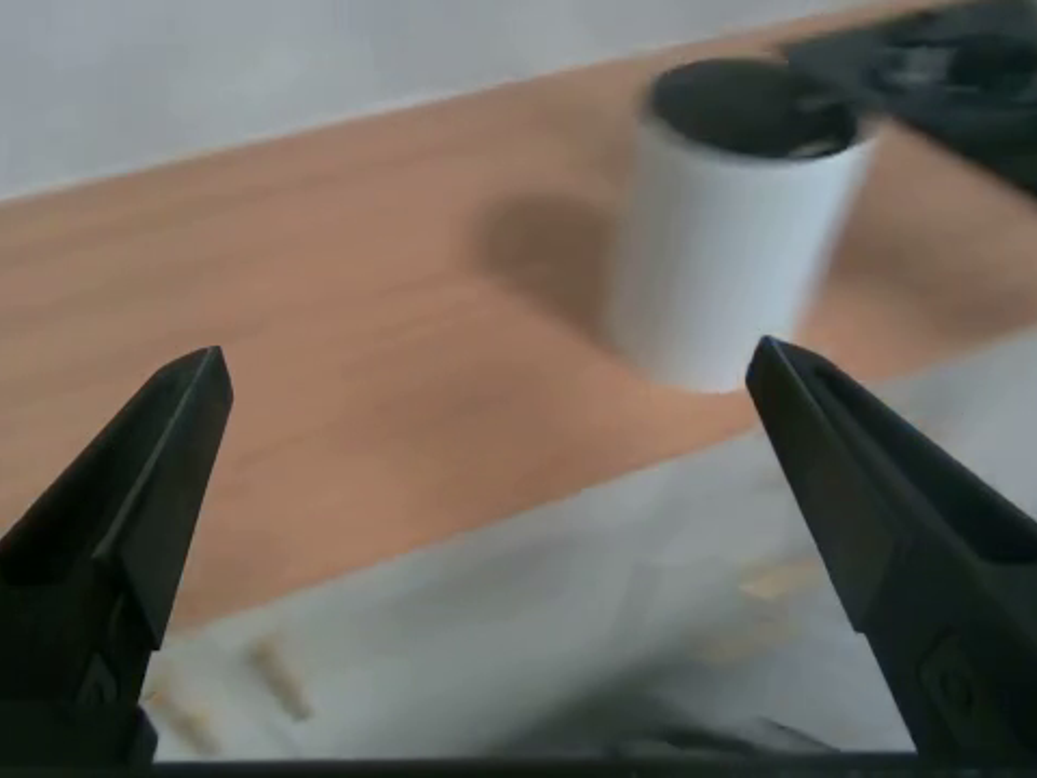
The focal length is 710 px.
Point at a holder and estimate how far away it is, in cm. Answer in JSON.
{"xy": [726, 217], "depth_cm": 41.8}
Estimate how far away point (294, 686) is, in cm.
60.7
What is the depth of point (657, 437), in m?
0.51
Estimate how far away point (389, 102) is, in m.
0.87
